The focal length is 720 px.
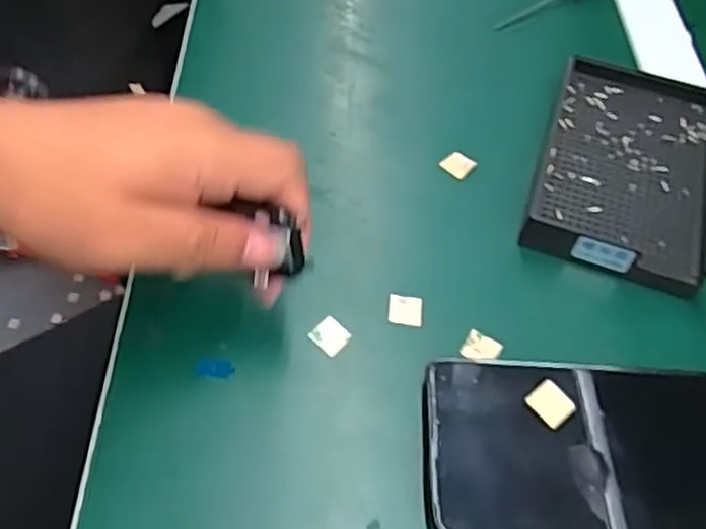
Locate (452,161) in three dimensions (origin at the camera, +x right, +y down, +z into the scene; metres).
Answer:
(0.056, -0.060, 0.412)

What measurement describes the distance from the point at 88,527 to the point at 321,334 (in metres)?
0.127

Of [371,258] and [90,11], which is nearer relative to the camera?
[371,258]

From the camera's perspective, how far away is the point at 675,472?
1.017 ft

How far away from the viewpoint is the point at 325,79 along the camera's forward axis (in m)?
0.447

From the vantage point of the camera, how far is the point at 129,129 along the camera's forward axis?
269 millimetres

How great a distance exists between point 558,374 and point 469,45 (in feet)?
0.789

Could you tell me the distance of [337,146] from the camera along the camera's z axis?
414mm

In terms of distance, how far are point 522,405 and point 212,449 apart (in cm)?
13.6

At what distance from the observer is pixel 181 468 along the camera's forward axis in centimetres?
31.1

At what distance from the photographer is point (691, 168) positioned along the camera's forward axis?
0.409 m

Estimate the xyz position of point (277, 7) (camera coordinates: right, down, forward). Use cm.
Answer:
(-5.5, -18.5, 50.0)

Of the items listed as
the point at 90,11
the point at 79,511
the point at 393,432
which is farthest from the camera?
the point at 90,11

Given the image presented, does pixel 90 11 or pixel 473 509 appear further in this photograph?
pixel 90 11

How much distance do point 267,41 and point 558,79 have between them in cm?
19.4

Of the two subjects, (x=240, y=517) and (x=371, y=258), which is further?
(x=371, y=258)

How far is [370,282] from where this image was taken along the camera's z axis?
1.197ft

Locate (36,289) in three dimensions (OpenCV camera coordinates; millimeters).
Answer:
(-532, 40, 1183)

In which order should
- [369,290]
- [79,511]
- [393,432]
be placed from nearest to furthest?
1. [79,511]
2. [393,432]
3. [369,290]

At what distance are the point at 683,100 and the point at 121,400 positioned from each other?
0.358m

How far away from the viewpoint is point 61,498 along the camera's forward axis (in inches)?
16.58

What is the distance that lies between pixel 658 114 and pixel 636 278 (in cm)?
11.5

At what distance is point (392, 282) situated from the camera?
36.8 centimetres
